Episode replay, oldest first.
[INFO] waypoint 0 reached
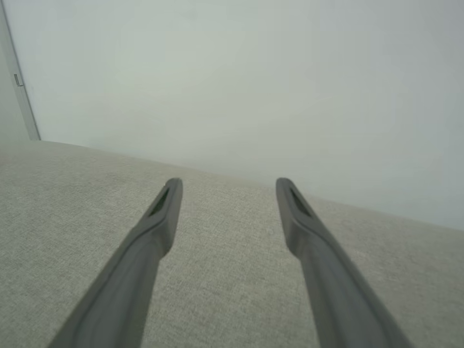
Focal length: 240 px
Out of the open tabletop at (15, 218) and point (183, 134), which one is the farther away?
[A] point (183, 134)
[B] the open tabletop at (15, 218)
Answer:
[A] point (183, 134)
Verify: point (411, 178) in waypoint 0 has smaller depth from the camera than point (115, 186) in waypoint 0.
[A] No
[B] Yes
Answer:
[A] No
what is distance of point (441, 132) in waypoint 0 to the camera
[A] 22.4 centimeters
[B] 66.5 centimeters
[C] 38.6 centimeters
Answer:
[C] 38.6 centimeters
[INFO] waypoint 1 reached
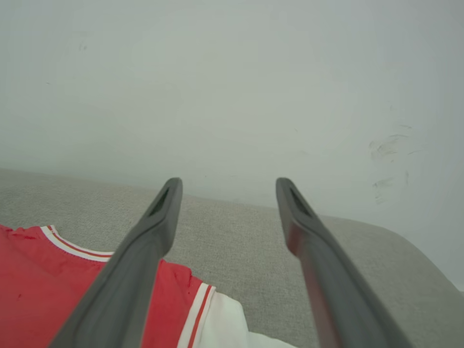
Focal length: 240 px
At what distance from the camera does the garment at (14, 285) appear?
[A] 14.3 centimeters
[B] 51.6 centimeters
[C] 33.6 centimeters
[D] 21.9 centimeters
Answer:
[D] 21.9 centimeters
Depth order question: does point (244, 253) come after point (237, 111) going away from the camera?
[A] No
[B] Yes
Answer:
[A] No
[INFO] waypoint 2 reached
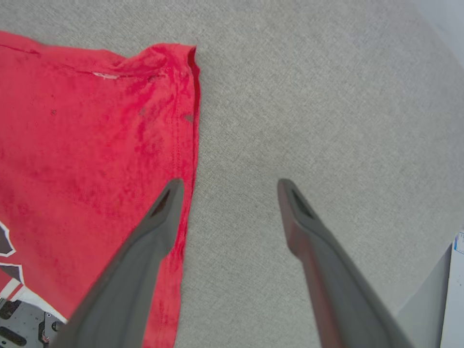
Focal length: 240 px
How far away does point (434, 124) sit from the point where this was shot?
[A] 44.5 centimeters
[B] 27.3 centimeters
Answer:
[B] 27.3 centimeters
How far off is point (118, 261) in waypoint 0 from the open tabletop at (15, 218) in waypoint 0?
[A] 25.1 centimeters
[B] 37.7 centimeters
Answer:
[A] 25.1 centimeters
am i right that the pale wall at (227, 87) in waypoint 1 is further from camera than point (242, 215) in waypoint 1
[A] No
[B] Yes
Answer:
[B] Yes
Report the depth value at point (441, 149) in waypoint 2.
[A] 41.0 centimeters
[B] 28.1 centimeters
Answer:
[B] 28.1 centimeters
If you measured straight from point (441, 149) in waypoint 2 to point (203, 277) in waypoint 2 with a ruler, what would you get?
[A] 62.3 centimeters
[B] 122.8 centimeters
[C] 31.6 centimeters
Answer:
[C] 31.6 centimeters
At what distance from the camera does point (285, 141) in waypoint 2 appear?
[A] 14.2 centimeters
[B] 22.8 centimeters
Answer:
[B] 22.8 centimeters
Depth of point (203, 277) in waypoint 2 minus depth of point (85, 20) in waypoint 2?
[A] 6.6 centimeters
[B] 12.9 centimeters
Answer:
[A] 6.6 centimeters
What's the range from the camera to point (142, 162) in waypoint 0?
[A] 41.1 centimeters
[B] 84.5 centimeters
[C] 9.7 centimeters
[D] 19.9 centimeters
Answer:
[A] 41.1 centimeters
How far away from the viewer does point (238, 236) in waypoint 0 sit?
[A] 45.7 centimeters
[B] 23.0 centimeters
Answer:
[B] 23.0 centimeters
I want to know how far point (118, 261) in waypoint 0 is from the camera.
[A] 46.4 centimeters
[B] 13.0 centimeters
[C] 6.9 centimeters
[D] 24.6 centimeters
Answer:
[C] 6.9 centimeters
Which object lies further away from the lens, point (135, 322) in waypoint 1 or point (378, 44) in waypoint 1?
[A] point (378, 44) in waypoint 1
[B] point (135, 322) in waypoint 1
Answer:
[A] point (378, 44) in waypoint 1
